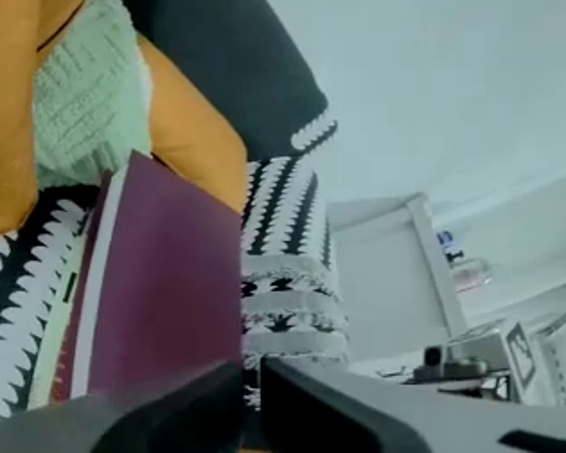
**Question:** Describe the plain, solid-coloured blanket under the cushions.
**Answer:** The blanket isn't plain; it has a black and white pattern.

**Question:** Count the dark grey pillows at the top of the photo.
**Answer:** One

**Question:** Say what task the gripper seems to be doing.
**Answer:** It seems to be picking up or placing a book on a bed or sofa.

**Question:** i need the depth for the book at column 157, row 304
[inches] Format: JSON
**Answer:** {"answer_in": 7.6}

